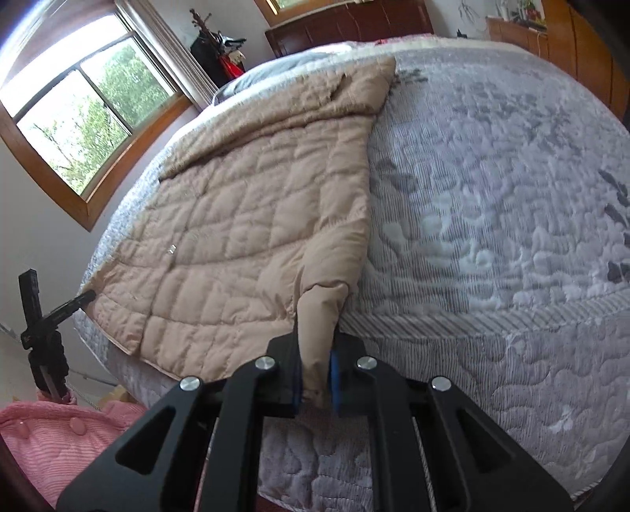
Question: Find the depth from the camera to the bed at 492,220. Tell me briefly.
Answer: Estimated at 5.5 inches.

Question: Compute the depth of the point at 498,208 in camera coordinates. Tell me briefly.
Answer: I'd estimate 5.6 inches.

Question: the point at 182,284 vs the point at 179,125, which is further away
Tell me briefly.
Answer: The point at 179,125, by depth.

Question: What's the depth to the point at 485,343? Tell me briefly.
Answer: 4.2 inches.

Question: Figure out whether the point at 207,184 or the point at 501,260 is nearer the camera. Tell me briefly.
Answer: the point at 501,260

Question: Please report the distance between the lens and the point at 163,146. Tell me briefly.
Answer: I'd say 60.2 inches.

